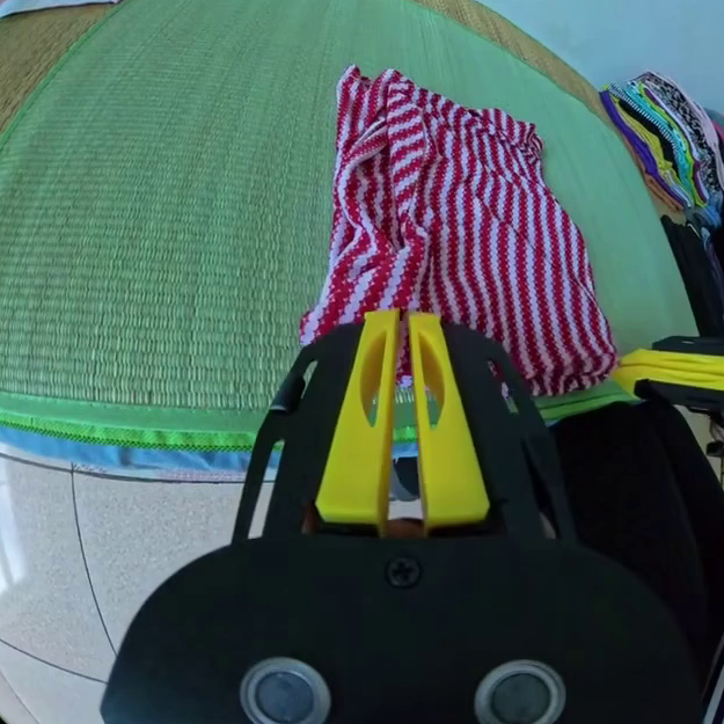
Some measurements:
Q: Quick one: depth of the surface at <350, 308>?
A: 8.4 inches
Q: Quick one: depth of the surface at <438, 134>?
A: 11.1 inches
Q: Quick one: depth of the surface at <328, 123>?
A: 10.3 inches
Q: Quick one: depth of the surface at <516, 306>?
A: 10.2 inches
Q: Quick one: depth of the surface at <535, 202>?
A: 11.6 inches
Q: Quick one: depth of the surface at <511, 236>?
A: 10.7 inches
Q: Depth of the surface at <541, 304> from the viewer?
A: 10.1 inches
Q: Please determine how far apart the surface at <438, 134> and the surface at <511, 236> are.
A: 5.4 inches
